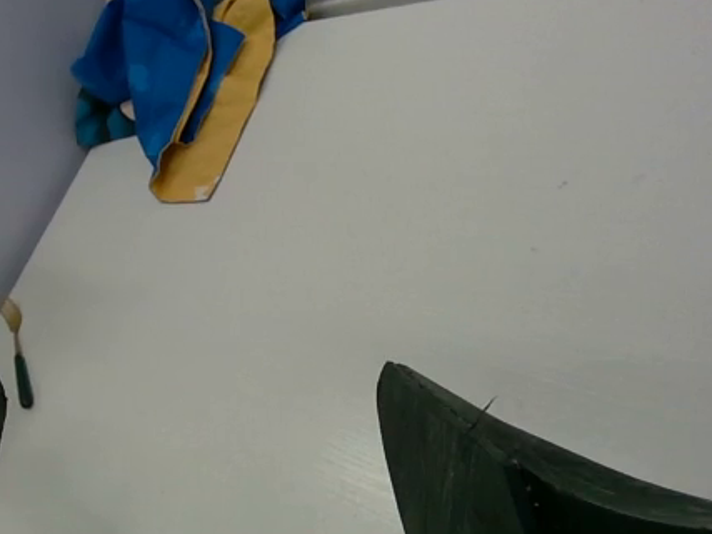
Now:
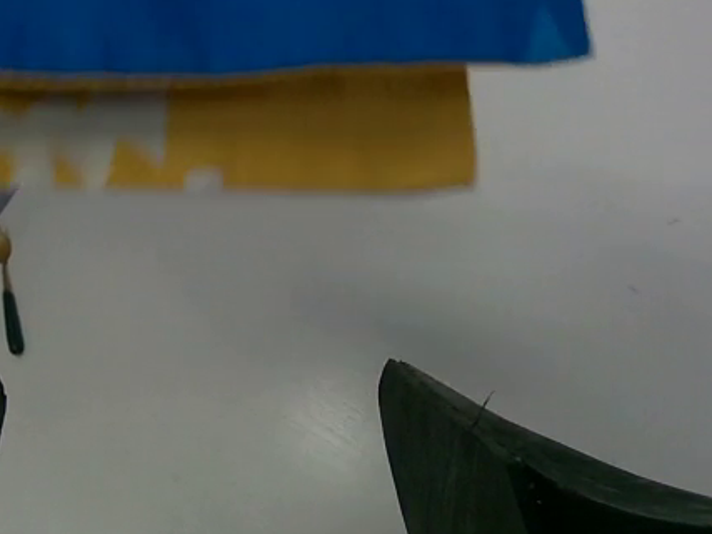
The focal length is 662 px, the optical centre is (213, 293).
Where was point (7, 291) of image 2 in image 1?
[18, 354]
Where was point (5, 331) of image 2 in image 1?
[17, 389]
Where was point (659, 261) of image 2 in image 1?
[552, 222]
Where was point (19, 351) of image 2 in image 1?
[29, 405]
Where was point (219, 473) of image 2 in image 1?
[197, 481]
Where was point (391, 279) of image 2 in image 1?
[331, 282]
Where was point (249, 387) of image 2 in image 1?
[219, 400]
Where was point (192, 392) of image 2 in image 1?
[172, 414]
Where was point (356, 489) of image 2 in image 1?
[312, 474]
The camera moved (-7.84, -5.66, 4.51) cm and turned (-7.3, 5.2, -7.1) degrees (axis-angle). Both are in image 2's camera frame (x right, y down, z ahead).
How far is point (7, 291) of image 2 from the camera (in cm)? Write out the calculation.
Same point in image 1: (18, 354)
Lens distortion: small
Without the rotation = (18, 354) rotated by (7.3, -5.2, 7.1) degrees = (-50, 241)
Parallax in x = -50 - 7 = -57 px
Pixels from centre = -50 - 213 = -263 px
Depth = (focal length * move right - pixels from centre * move ahead) / parallax = (662 * (-7.84) - (-263) * 4.51) / (-57) = (-5190.08 - (-1186.13)) / (-57) = -4003.95 / (-57) = 70.2 cm
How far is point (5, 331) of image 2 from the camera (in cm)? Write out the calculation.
Same point in image 1: (17, 389)
Lens distortion: small
Without the rotation = (17, 389) rotated by (7.3, -5.2, 7.1) degrees = (-54, 277)
Parallax in x = -54 - 5 = -59 px
Pixels from centre = -54 - 213 = -267 px
Depth = (focal length * move right - pixels from centre * move ahead) / parallax = (662 * (-7.84) - (-267) * 4.51) / (-59) = (-5190.08 - (-1204.17)) / (-59) = -3985.91 / (-59) = 67.6 cm
